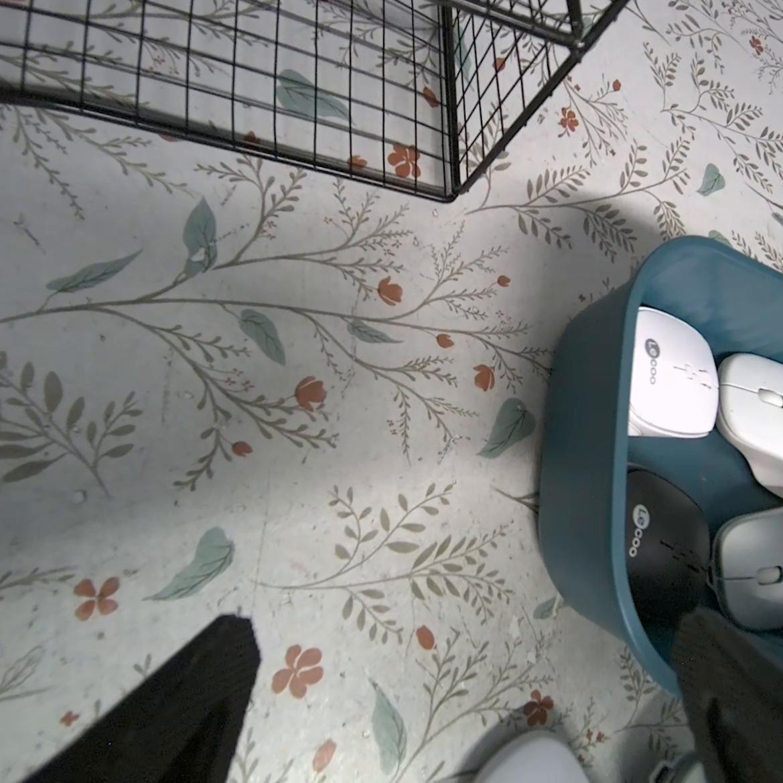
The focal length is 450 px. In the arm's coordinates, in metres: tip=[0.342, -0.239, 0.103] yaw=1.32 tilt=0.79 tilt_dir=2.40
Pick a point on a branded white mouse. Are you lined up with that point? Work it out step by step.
Branded white mouse: at (671, 376)
Spot straight below the gripper: (360, 566)
Offset right in the picture ≈ 0.135 m
Offset up in the picture ≈ 0.075 m
Picture right, in the arm's axes = (cos(yaw), sin(yaw)) = (cos(1.32), sin(1.32)) = (0.248, 0.969)
Picture up, in the arm's axes = (-sin(yaw), cos(yaw)) = (-0.969, 0.248)
Move = offset right × picture right + offset up × picture up = 0.135 × (0.248, 0.969) + 0.075 × (-0.969, 0.248) = (-0.039, 0.149) m
Goal = tip + move = (0.342, -0.239) + (-0.039, 0.149) = (0.303, -0.090) m
Distance to move = √((-0.039)² + 0.149²) = 0.154 m
Lined up (within 0.02 m)? 0.154 ≥ 0.02, so no
